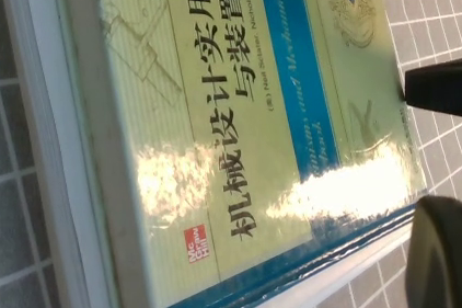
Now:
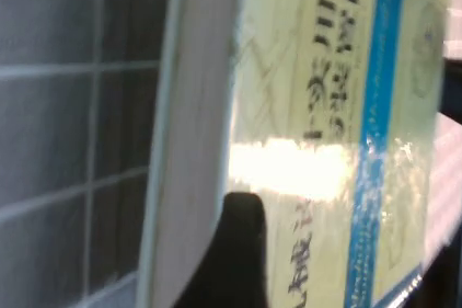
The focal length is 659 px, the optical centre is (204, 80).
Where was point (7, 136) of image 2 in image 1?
out of view
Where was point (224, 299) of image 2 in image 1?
on the gripper
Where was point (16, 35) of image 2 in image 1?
out of view
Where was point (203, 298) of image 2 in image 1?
on the gripper
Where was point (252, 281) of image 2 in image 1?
on the gripper
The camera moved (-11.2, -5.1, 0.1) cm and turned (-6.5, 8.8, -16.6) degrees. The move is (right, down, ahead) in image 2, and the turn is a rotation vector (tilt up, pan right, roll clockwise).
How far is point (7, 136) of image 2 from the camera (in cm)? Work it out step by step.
Same point in image 1: out of view, so can't triangulate
Depth ≈ 20.1 cm
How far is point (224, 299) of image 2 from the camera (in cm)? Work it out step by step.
Same point in image 1: it moves with the camera, so can't triangulate
Depth ≈ 7.8 cm
